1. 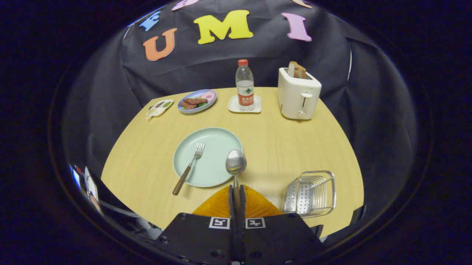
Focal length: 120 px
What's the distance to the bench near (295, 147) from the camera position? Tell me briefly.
The depth of the bench near (295, 147) is 0.332 meters.

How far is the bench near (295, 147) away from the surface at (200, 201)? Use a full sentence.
The Euclidean distance from the bench near (295, 147) to the surface at (200, 201) measures 0.319 meters.

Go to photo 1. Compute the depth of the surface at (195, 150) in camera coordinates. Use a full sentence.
The surface at (195, 150) has a depth from the camera of 0.357 meters.

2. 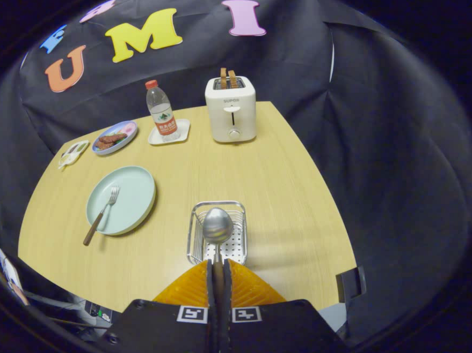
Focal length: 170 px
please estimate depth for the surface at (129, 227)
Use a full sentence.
The estimated depth of the surface at (129, 227) from the camera is 0.288 meters.

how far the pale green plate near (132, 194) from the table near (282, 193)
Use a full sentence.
The distance separating the pale green plate near (132, 194) and the table near (282, 193) is roughly 0.354 meters.

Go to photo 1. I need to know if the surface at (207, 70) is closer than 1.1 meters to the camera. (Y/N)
Y

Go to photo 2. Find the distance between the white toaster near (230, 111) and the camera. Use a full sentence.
The picture puts the white toaster near (230, 111) at a depth of 0.378 meters.

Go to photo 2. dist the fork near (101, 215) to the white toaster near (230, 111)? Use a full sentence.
The distance of the fork near (101, 215) from the white toaster near (230, 111) is about 0.412 meters.

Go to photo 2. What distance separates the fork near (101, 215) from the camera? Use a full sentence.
From the lens, the fork near (101, 215) is about 0.299 meters away.

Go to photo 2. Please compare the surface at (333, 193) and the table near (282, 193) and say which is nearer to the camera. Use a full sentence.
Looking at the surface at (333, 193) and the table near (282, 193), the camera sits closer to the table near (282, 193).

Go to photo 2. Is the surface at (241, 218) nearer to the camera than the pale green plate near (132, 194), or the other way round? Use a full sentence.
Between the surface at (241, 218) and the pale green plate near (132, 194), the nearer to the camera turns out to be the surface at (241, 218).

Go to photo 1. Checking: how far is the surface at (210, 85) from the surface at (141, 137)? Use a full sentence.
A straight line from the surface at (210, 85) to the surface at (141, 137) would be 0.585 meters long.

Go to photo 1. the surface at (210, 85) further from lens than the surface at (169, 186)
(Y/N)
Y

